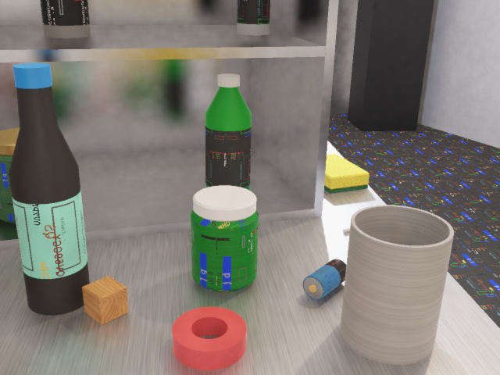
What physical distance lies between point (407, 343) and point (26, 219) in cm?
34.8

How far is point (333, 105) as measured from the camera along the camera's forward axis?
421.5 cm

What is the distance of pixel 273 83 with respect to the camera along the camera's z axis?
33.66 inches

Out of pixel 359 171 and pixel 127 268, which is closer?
pixel 127 268

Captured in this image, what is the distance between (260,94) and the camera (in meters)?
0.925

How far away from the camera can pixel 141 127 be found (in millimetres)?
947

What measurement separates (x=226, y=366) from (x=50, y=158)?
0.234 meters

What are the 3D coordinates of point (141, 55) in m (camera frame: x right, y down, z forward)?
(-0.122, -0.147, 0.603)

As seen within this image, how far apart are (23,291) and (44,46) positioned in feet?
0.870

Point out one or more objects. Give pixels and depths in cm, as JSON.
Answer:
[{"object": "jar", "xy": [224, 237], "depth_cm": 53.3}, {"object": "bottle", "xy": [47, 199], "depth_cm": 47.5}]

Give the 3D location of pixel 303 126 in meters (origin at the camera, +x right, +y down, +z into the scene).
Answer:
(0.074, -0.084, 0.752)

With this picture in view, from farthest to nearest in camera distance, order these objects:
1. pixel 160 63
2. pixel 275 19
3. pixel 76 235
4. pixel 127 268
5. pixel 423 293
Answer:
pixel 160 63 → pixel 275 19 → pixel 127 268 → pixel 76 235 → pixel 423 293

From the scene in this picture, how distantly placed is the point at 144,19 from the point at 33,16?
0.171m

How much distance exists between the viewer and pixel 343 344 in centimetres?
48.5

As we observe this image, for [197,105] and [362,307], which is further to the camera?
[197,105]

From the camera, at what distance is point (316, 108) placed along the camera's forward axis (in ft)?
2.307

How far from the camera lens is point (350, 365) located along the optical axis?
1.508 feet

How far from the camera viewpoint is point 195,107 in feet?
3.157
